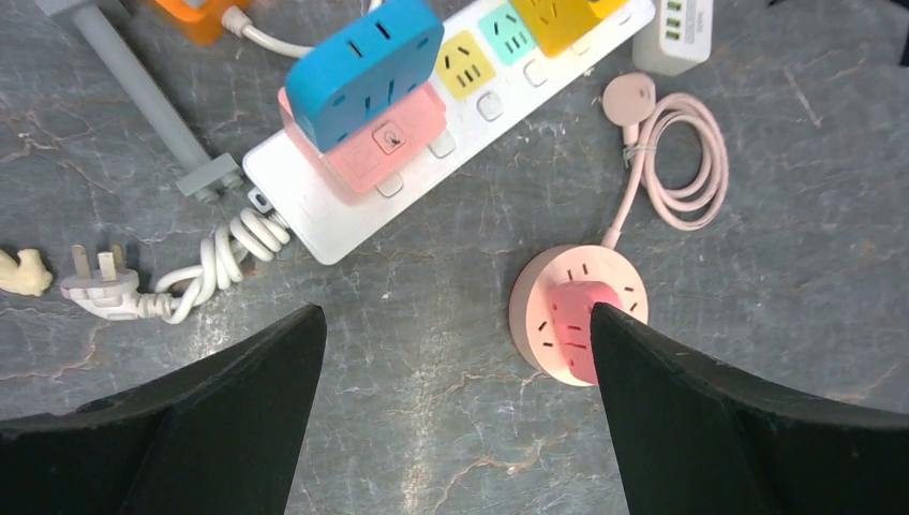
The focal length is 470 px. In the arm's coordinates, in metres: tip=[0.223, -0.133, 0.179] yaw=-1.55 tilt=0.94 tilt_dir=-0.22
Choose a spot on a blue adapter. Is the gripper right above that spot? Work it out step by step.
Blue adapter: at (364, 67)
Where the gripper would land: (377, 290)
Offset right in the image ≈ -0.026 m
Offset up in the image ≈ 0.087 m
Image right, in the arm's axes = (cos(yaw), sin(yaw)) = (cos(-1.55), sin(-1.55)) = (0.021, -1.000)
Image up, in the arm's axes = (-sin(yaw), cos(yaw)) = (1.000, 0.021)
Move = offset right * image right + offset up * image up = -0.026 * (0.021, -1.000) + 0.087 * (1.000, 0.021) = (0.086, 0.028) m
Goal = tip + move = (0.223, -0.133) + (0.086, 0.028) = (0.309, -0.105) m
Length of the move = sqrt(0.086^2 + 0.028^2) = 0.090 m
Lined up (within 0.02 m)? 0.090 >= 0.02, so no
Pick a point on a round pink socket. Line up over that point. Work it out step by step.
Round pink socket: at (531, 311)
Where the gripper would land: (377, 290)
Offset right in the image ≈ 0.099 m
Offset up in the image ≈ -0.014 m
Image right, in the arm's axes = (cos(yaw), sin(yaw)) = (cos(-1.55), sin(-1.55)) = (0.021, -1.000)
Image up, in the arm's axes = (-sin(yaw), cos(yaw)) = (1.000, 0.021)
Move = offset right * image right + offset up * image up = 0.099 * (0.021, -1.000) + (-0.014) * (1.000, 0.021) = (-0.012, -0.099) m
Goal = tip + move = (0.223, -0.133) + (-0.012, -0.099) = (0.211, -0.232) m
Length of the move = sqrt((-0.012)^2 + (-0.099)^2) = 0.100 m
Lined up to begin with (within 0.02 m)? 0.100 >= 0.02, so no
